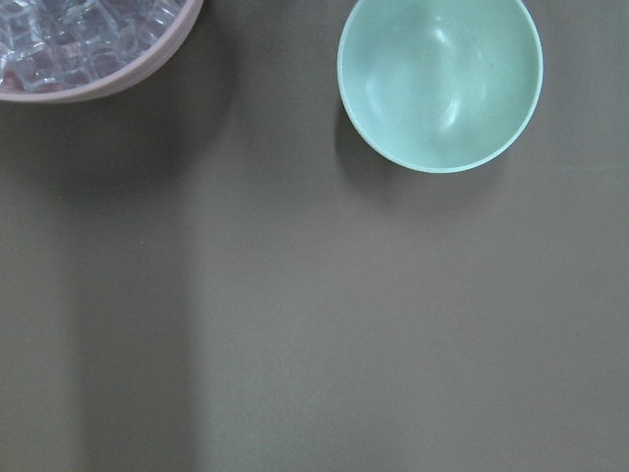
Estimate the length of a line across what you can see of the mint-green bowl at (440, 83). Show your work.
Physical span: about 13.3 cm
Opposite edges: (339, 87), (541, 87)
Apparent span = 541 - 339 = 202 px
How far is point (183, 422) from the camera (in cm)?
34.8
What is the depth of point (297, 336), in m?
0.351
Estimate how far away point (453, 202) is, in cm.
35.6
